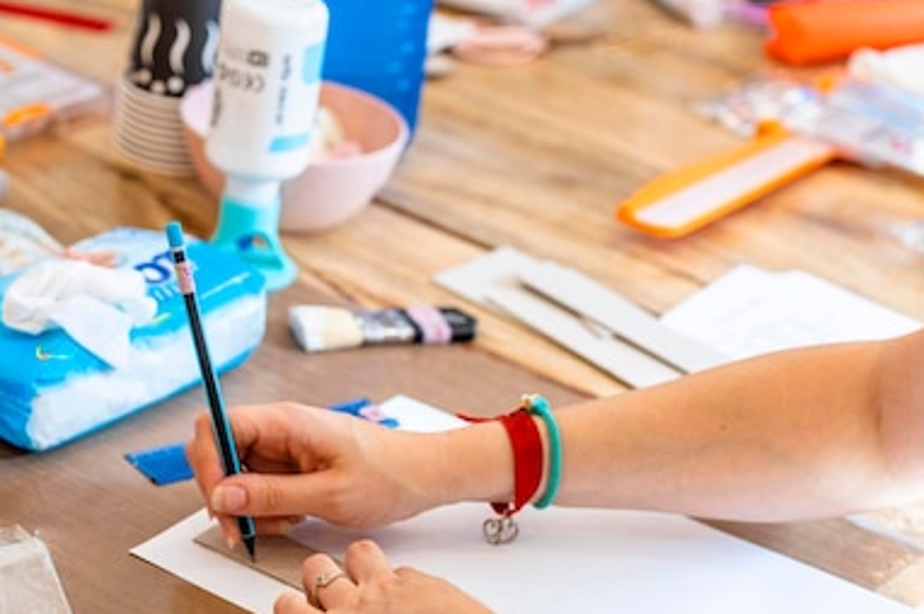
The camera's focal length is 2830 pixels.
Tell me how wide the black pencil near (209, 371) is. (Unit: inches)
0.2in.
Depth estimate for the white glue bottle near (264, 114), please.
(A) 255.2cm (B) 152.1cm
B
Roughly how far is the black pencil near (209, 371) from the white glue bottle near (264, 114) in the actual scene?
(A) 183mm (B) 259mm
B
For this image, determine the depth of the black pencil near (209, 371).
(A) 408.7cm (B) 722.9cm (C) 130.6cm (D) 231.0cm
C
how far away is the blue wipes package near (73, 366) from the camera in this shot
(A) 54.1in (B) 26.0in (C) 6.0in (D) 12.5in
A
